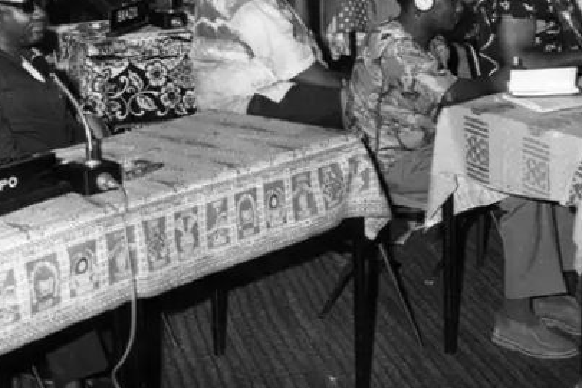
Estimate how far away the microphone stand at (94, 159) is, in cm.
291.6
